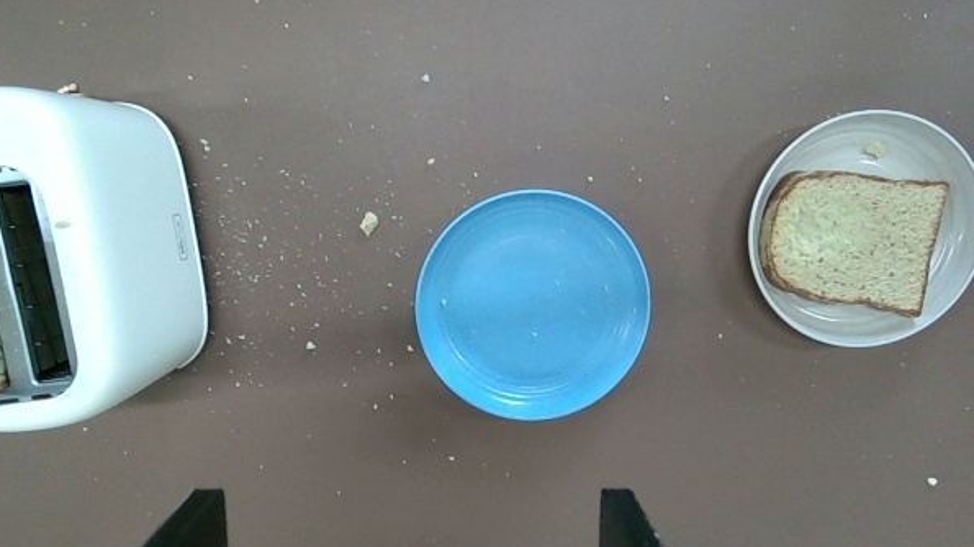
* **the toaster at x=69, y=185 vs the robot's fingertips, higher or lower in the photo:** higher
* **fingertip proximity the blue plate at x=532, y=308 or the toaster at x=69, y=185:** toaster
